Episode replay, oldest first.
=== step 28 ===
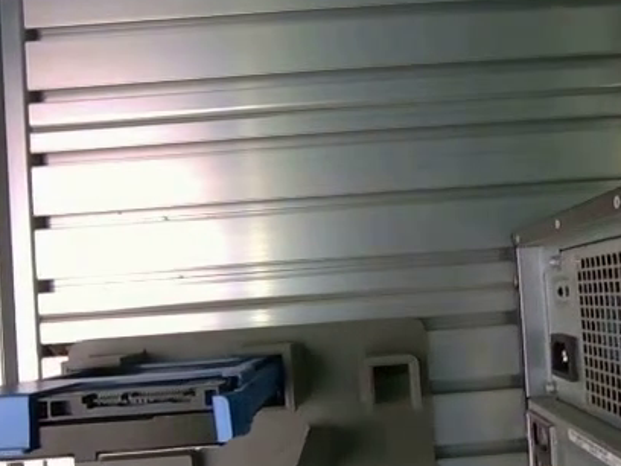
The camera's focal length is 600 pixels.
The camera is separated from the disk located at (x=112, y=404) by 8.7in.
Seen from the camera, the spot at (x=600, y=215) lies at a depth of 9.1in.
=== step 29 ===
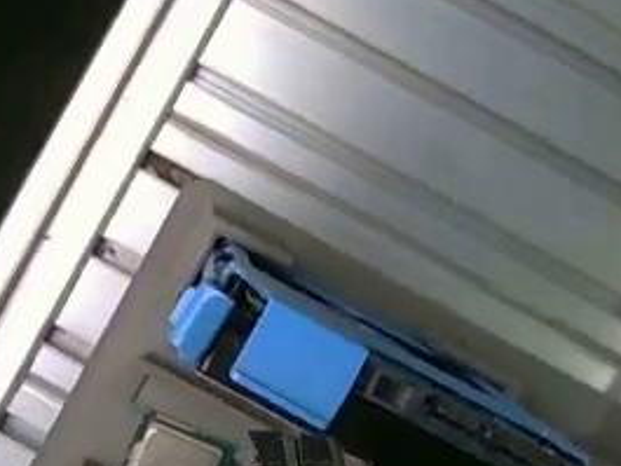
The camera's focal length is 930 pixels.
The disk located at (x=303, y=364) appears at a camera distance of 8.6in.
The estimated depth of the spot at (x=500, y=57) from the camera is 14.9in.
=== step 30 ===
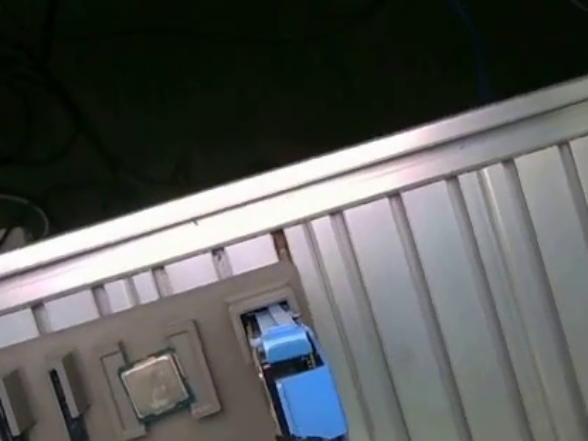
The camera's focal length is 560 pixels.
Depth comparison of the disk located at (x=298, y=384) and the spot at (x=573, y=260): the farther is the spot at (x=573, y=260).
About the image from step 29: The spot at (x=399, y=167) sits 14.9in from the camera.
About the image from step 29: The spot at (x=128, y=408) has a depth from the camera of 14.3in.
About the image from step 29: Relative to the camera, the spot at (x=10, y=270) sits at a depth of 14.4in.
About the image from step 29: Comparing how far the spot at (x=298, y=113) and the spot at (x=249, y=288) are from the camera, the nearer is the spot at (x=249, y=288).
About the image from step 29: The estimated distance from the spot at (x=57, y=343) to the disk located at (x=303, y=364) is 7.3in.
